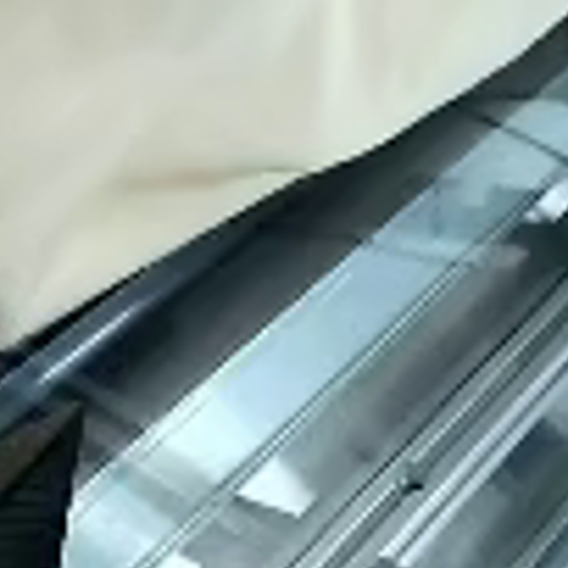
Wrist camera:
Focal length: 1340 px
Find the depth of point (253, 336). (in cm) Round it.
33 cm.
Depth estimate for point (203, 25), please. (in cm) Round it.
22 cm.
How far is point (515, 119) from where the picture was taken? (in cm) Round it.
40 cm.
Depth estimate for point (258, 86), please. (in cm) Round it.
24 cm.
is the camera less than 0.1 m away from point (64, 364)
No.
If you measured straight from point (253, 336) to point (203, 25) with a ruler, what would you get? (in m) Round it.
0.12 m.
